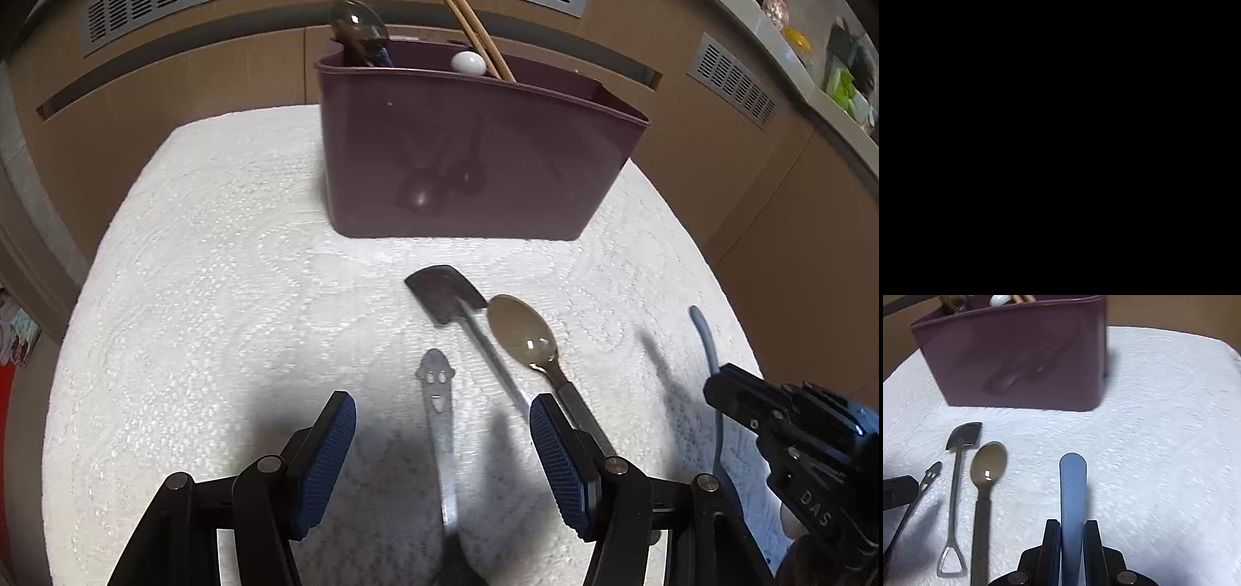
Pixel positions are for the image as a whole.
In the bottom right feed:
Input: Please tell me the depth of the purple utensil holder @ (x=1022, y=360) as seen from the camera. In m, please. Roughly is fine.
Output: It's 0.21 m away.
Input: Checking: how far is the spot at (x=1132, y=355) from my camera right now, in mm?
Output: Depth: 296 mm.
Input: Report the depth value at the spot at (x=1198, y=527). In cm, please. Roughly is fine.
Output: It's roughly 14 cm from the lens.
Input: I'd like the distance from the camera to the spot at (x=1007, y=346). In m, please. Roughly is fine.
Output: The depth is 0.20 m.
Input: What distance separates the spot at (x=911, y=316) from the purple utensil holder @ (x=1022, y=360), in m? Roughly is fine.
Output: Roughly 0.43 m.
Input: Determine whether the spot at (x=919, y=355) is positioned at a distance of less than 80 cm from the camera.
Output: Yes
